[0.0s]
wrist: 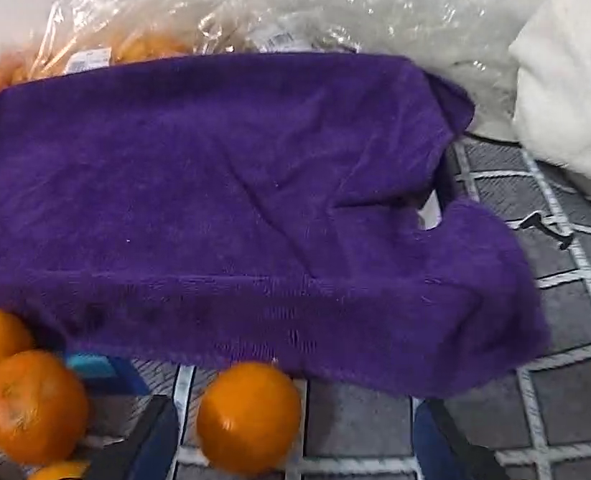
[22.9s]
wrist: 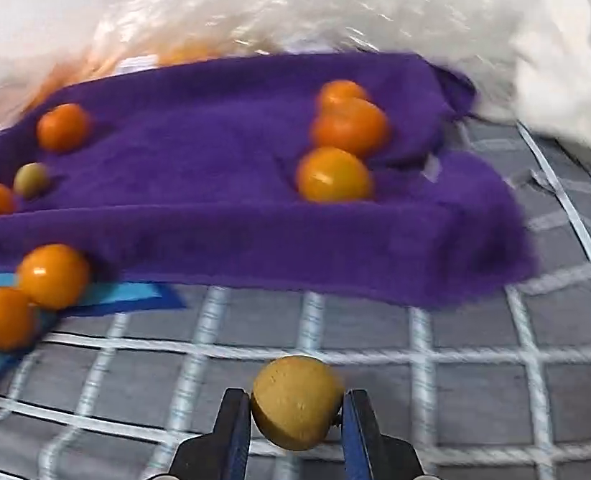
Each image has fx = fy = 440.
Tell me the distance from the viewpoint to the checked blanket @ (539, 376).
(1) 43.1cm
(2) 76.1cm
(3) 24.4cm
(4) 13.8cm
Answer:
4
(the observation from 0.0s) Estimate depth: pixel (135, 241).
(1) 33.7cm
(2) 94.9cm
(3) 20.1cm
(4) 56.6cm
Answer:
3
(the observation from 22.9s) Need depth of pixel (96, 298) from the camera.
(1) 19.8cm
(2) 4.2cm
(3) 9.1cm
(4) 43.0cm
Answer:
1
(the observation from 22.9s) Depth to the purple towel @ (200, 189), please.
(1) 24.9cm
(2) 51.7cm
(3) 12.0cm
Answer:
1
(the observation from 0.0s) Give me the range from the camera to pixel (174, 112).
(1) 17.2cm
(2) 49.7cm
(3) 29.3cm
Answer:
3
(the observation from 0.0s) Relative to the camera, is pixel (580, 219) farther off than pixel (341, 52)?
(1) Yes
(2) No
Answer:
2
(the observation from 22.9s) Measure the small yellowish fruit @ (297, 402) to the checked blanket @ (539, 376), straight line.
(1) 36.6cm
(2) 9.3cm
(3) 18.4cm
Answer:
2
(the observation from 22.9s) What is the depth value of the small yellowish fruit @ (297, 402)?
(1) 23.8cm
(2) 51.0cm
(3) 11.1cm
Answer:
3
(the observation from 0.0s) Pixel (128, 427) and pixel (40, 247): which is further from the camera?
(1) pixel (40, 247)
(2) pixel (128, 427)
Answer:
1
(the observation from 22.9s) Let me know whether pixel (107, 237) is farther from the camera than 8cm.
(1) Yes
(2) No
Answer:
1
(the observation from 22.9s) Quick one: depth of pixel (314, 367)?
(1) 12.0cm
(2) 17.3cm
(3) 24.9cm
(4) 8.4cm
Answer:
1
